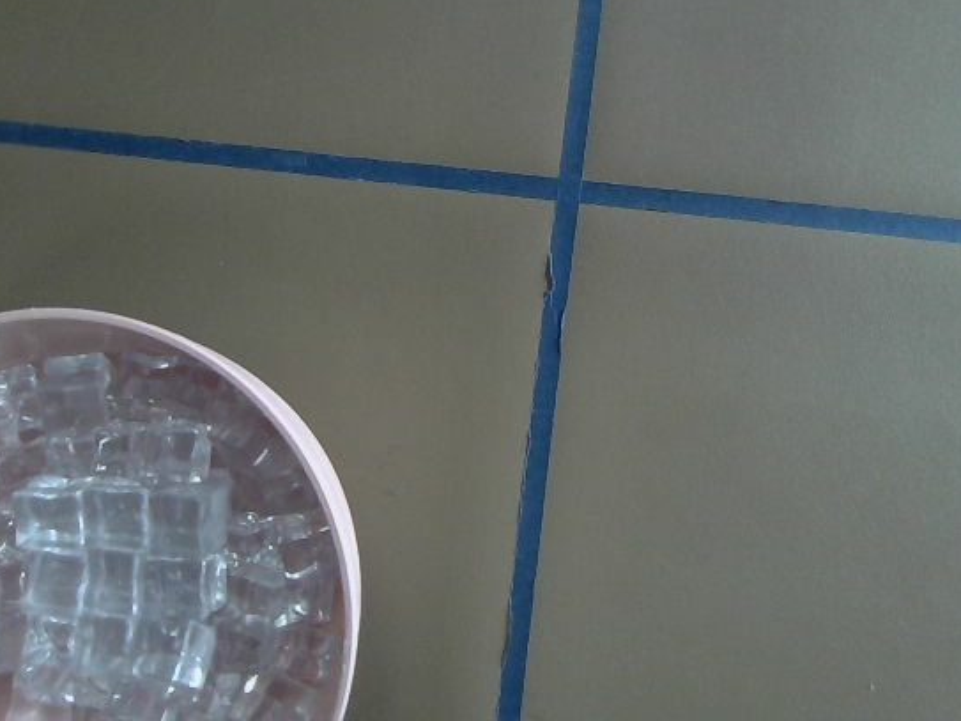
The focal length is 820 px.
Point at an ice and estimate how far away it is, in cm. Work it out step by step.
Pixel: (46, 507)
Edges: (47, 477), (47, 548)
Size in the image = 548 − 477 = 71 px
Real size ≈ 2.6 cm
Distance from the camera = focal length × real size / size in the image = 820 × 2.6 / 71 = 30.0 cm
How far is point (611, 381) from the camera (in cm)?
35.7
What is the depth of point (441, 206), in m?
0.361
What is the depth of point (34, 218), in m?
0.369
